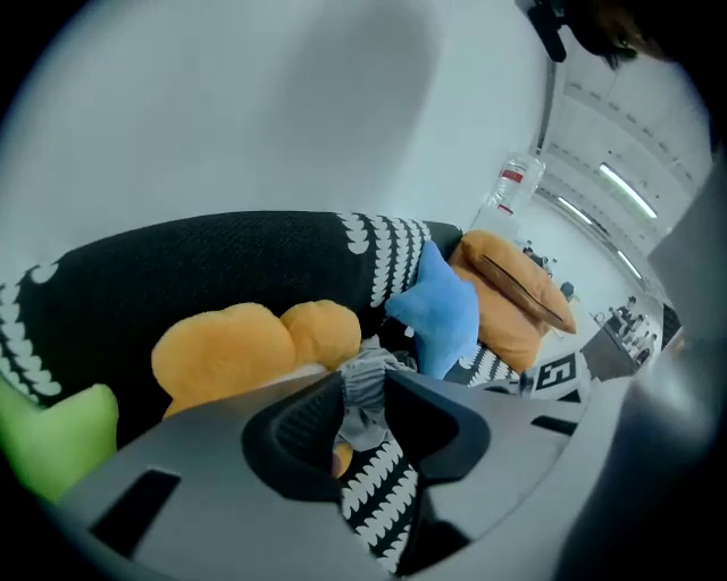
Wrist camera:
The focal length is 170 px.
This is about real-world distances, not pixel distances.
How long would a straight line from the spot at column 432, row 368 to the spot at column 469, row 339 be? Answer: 12.9 centimeters.
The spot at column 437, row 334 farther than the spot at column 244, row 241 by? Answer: 18.3 centimeters.
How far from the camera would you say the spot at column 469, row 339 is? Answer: 39.1 centimeters.
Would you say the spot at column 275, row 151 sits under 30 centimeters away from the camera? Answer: Yes.
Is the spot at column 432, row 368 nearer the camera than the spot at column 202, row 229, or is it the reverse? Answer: The spot at column 202, row 229.
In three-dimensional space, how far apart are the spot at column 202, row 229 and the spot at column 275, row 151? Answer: 12.4 centimeters.
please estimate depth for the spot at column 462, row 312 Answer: 36.9 centimeters.
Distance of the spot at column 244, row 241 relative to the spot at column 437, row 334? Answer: 38.4 centimeters.
